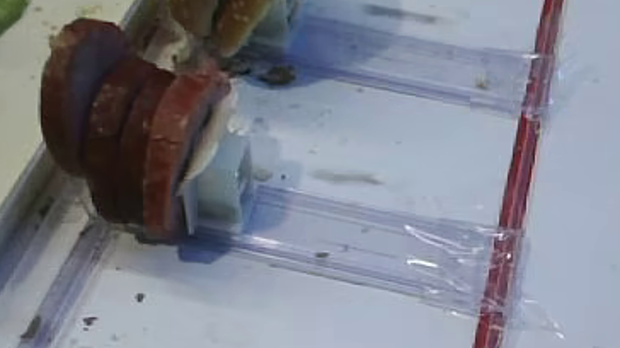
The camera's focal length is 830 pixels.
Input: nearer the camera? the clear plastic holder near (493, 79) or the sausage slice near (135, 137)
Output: the sausage slice
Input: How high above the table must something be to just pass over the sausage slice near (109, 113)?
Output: 6.5 cm
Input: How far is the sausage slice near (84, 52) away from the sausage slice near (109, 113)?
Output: 2.3 cm
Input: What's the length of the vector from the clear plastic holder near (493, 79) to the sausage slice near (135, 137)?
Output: 18.1 cm
